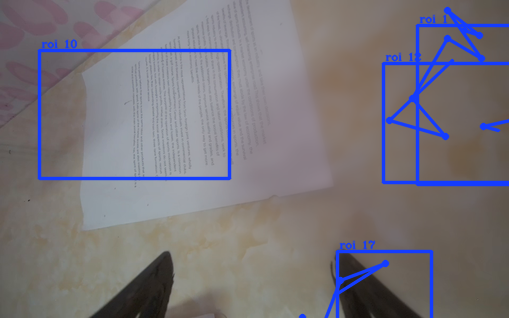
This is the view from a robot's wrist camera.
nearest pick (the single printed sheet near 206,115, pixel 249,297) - pixel 249,297
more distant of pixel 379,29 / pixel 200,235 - pixel 200,235
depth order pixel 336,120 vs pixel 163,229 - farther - pixel 163,229
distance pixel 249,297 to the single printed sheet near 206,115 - 5.7 inches
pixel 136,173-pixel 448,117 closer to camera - pixel 448,117
